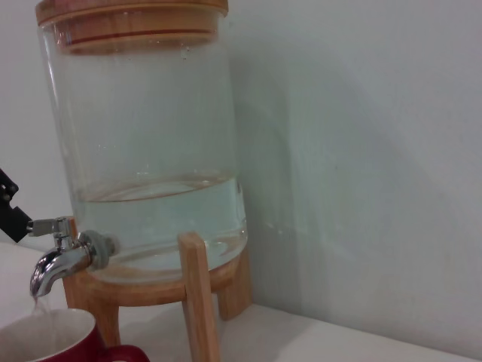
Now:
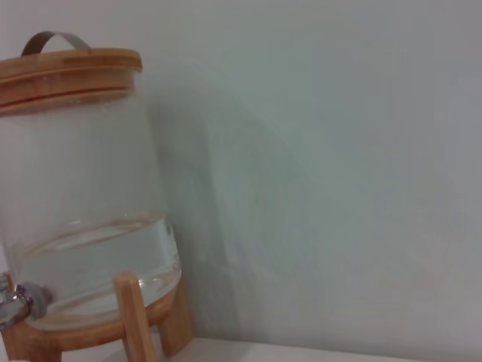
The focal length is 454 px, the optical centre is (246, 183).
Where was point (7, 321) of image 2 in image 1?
[69, 269]
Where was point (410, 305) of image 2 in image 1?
out of view
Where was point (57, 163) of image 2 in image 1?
[130, 109]
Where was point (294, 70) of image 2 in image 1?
[402, 23]
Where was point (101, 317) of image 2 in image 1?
[162, 276]
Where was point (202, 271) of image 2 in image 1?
[266, 238]
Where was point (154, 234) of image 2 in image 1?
[223, 196]
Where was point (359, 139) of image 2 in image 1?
[471, 111]
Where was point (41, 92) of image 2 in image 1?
[119, 29]
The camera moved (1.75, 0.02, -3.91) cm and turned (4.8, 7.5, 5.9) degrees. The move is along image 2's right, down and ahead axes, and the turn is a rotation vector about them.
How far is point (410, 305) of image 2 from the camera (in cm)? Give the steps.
Same point in image 1: out of view, so can't triangulate
Estimated depth ≈ 43.4 cm
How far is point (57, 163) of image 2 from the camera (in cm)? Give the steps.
Same point in image 1: (130, 109)
Lens distortion: small
With the camera's turn undone = (130, 109) rotated by (-4.8, -7.5, -5.9) degrees = (60, 161)
Parallax in x = 60 − 57 = 3 px, too small to triangulate
Estimated depth ≈ 36.7 cm
